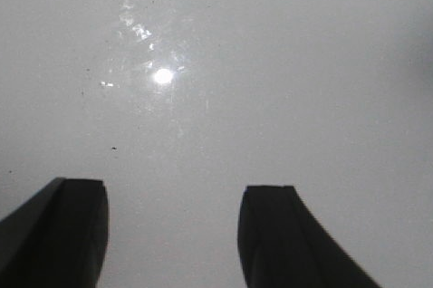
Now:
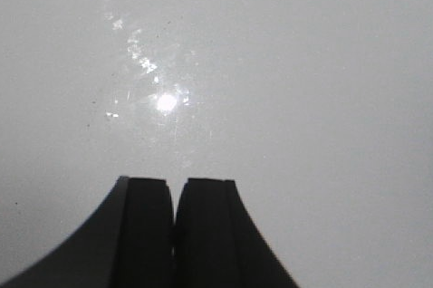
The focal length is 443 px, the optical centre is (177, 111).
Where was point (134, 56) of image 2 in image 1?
[128, 22]
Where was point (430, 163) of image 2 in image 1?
[430, 130]
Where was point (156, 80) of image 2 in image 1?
[151, 47]
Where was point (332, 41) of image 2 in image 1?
[333, 7]
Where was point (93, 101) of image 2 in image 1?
[87, 69]
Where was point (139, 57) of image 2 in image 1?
[134, 23]
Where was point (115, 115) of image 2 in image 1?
[110, 83]
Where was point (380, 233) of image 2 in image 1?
[378, 200]
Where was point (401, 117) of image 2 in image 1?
[401, 84]
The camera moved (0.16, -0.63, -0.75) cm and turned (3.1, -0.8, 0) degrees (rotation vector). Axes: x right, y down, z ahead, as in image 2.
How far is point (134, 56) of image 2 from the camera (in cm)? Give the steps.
In image 1: (128, 22)
Lens distortion: small
With the camera's turn undone = (128, 22) rotated by (-3.1, 0.8, 0) degrees = (135, 47)
Disparity in y = 47 − 56 = -9 px, too small to triangulate
Depth ≈ 37.7 cm
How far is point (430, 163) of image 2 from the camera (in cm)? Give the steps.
In image 1: (430, 130)
Lens distortion: small
With the camera's turn undone = (430, 130) rotated by (-3.1, 0.8, 0) degrees = (439, 154)
Disparity in x = 439 − 430 = 9 px, too small to triangulate
Depth ≈ 31.8 cm
